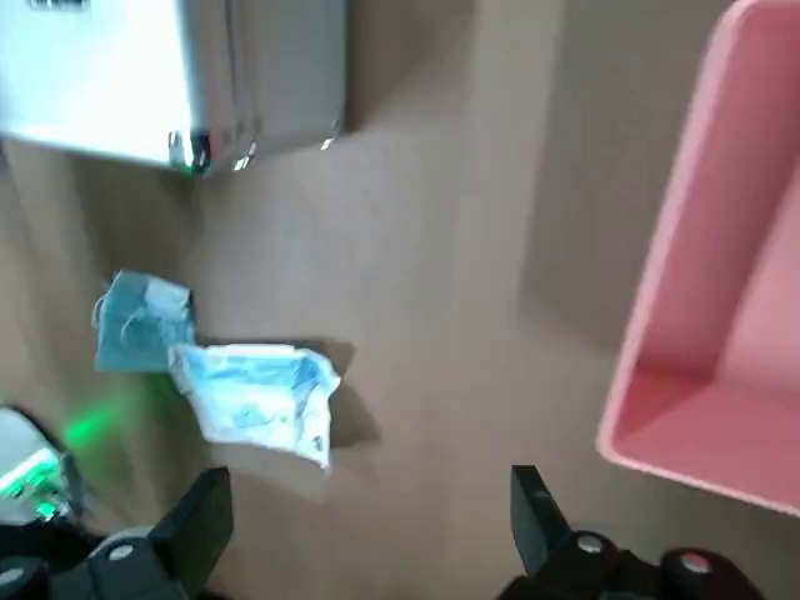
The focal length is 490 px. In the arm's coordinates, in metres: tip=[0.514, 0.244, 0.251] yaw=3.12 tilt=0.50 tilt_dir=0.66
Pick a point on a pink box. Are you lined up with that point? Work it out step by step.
Pink box: pixel (704, 406)
Where the gripper would land: (520, 249)
Error right in the image: about 0.135 m
Error up in the image: about -0.084 m
Image right, in the arm's axes = (cos(yaw), sin(yaw)) = (cos(3.12), sin(3.12)) = (-1.000, 0.022)
Image up, in the arm's axes = (-sin(yaw), cos(yaw)) = (-0.022, -1.000)
Move = error right * image right + error up * image up = 0.135 * (-1.000, 0.022) + (-0.084) * (-0.022, -1.000) = (-0.133, 0.087) m
Goal = tip + move = (0.514, 0.244) + (-0.133, 0.087) = (0.381, 0.331) m
Length of the move = sqrt((-0.133)^2 + 0.087^2) = 0.159 m
Lined up (within 0.02 m)? 0.159 >= 0.02, so no
